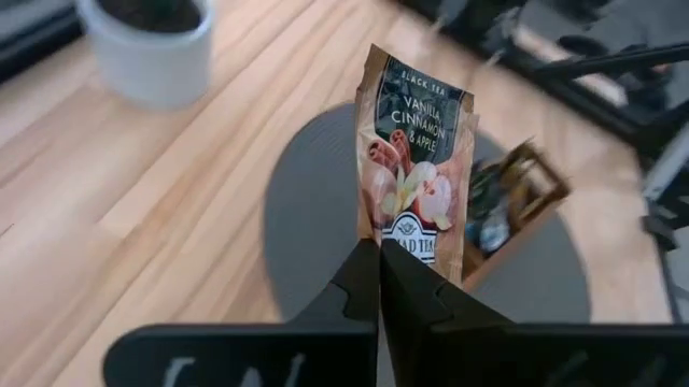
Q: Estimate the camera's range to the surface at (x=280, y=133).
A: About 35.4 centimeters.
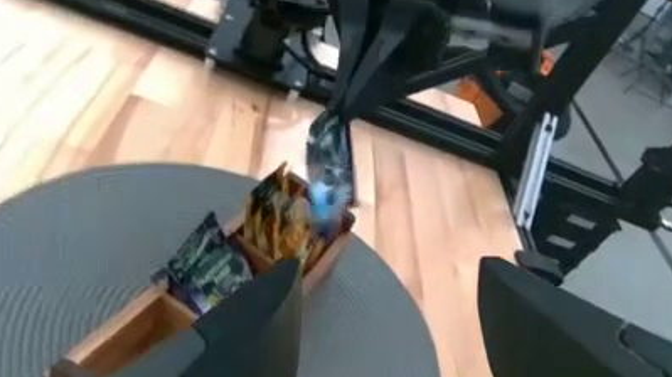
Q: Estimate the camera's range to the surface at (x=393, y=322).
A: About 47.2 centimeters.
